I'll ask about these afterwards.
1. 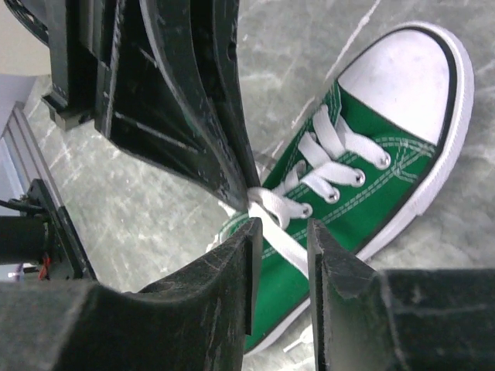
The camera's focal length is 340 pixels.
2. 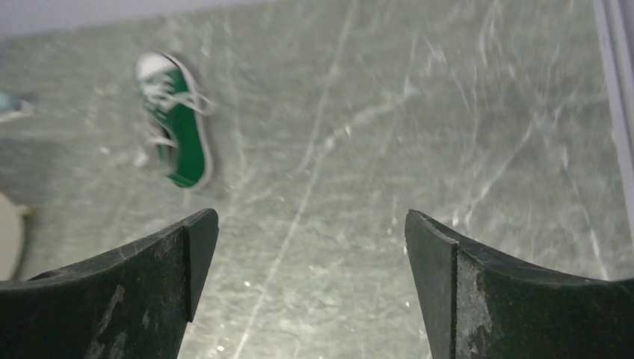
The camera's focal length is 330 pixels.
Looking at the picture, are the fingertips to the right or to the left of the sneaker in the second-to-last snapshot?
left
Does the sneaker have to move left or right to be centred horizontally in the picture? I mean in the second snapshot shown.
right
